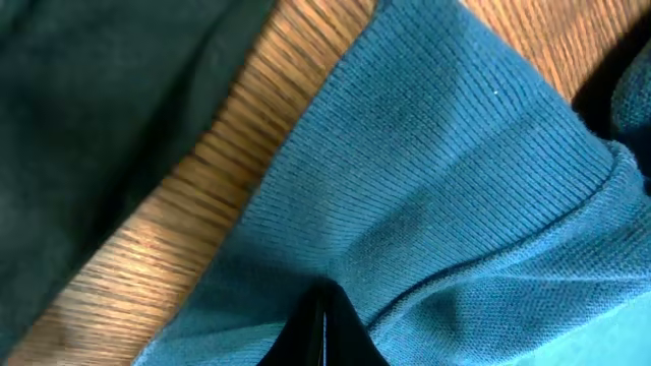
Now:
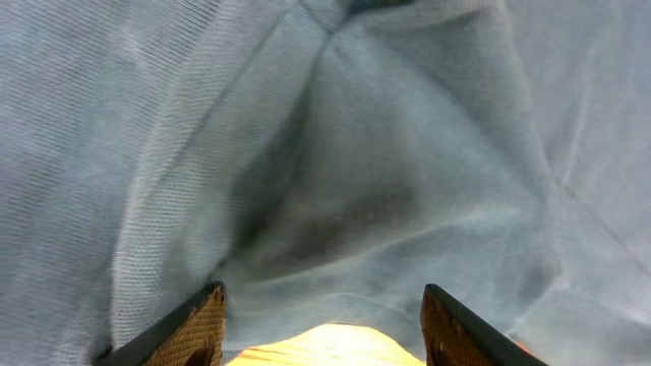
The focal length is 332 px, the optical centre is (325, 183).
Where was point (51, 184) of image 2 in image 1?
out of view
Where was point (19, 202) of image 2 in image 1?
out of view
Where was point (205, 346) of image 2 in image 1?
on the gripper
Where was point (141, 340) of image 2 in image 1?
on the gripper
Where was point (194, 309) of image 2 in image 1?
on the gripper
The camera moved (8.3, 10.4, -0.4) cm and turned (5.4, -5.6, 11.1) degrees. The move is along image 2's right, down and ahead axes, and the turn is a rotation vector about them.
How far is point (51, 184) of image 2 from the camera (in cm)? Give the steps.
Match in image 1: out of view, so can't triangulate
Estimated depth ≈ 11.3 cm
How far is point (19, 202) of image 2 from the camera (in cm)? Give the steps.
Match in image 1: out of view, so can't triangulate
Estimated depth ≈ 11.1 cm
